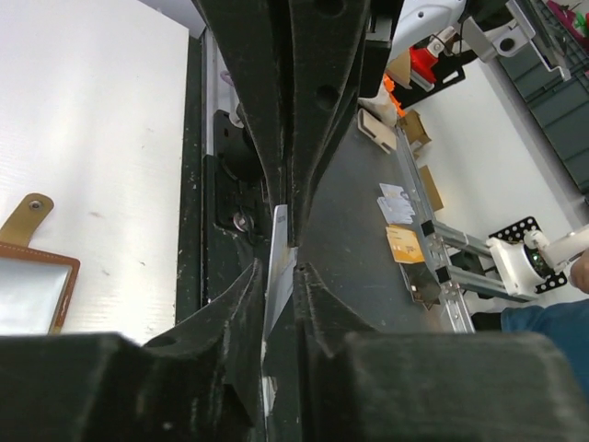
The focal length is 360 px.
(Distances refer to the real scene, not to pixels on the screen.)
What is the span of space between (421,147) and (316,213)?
2.366 m

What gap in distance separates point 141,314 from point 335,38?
316 mm

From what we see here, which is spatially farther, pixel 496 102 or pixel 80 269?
pixel 496 102

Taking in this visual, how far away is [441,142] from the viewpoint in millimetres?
2577

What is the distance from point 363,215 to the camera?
66.5 centimetres

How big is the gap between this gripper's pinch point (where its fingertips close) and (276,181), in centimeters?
3.7

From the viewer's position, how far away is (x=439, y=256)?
0.761 m

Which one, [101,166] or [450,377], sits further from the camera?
[101,166]

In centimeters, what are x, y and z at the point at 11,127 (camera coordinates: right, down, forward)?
(-27.4, -9.4, 34.2)

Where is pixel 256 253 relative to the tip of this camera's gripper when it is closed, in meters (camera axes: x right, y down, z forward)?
(-0.046, 0.018, 0.315)

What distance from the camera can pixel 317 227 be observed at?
562 mm

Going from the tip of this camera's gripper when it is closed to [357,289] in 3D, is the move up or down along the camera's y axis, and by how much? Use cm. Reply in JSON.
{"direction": "down", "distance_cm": 8.0}

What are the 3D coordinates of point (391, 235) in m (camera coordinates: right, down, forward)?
(0.181, 0.019, 0.689)

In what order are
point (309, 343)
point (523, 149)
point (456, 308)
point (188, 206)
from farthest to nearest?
1. point (523, 149)
2. point (456, 308)
3. point (188, 206)
4. point (309, 343)

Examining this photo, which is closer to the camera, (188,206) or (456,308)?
(188,206)

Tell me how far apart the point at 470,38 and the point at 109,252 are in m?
0.723

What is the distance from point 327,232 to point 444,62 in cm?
113.4

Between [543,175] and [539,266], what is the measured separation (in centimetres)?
146.6

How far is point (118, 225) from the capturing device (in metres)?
0.366

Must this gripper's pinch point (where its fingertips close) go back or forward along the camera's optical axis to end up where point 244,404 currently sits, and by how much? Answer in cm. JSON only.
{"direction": "back", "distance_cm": 6.7}

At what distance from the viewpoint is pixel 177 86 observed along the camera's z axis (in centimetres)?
51.5

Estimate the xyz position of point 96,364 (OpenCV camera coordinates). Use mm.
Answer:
(-18, 12, 32)

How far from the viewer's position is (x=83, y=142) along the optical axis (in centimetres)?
38.3

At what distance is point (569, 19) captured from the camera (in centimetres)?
209.0

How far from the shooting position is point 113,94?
0.438 m

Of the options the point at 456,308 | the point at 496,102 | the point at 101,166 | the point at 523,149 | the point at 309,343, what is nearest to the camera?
the point at 309,343

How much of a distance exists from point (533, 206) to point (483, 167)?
403 millimetres
